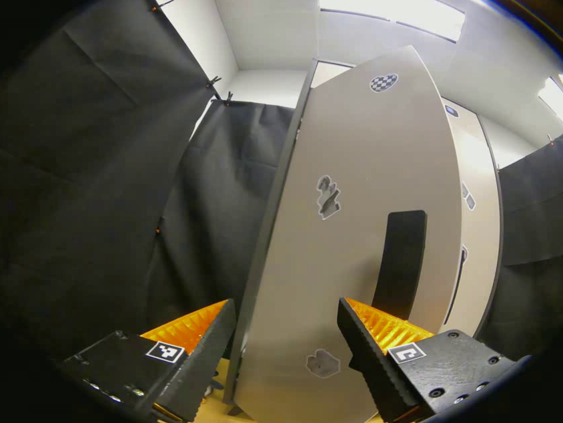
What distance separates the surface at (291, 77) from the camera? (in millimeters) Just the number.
1456
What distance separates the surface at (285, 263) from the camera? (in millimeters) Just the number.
266
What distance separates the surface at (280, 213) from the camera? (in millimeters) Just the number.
304
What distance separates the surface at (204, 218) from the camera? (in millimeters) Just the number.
736
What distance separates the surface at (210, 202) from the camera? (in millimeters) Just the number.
759
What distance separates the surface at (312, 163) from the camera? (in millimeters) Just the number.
289
